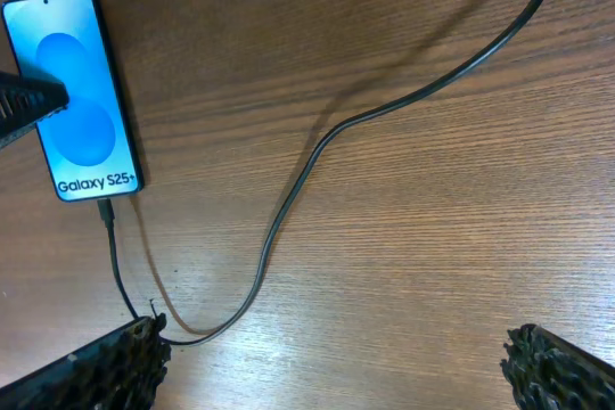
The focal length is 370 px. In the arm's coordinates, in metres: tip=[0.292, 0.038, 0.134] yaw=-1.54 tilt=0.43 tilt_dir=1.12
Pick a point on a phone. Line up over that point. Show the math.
Phone: pixel (56, 29)
Spot straight below the gripper: (431, 211)
Offset right in the picture: about -0.288 m
Offset up in the picture: about 0.123 m
Picture right, in the arm's axes = (cos(yaw), sin(yaw)) = (cos(-1.54), sin(-1.54)) = (0.031, -1.000)
Picture up, in the arm's axes = (-sin(yaw), cos(yaw)) = (1.000, 0.031)
Move = offset right * picture right + offset up * picture up = -0.288 * (0.031, -1.000) + 0.123 * (1.000, 0.031) = (0.114, 0.292) m
New position = tip + move = (0.292, 0.038) + (0.114, 0.292) = (0.406, 0.330) m
Length of the move = sqrt(0.114^2 + 0.292^2) = 0.313 m
Already lined up (within 0.02 m)? 0.313 >= 0.02, so no
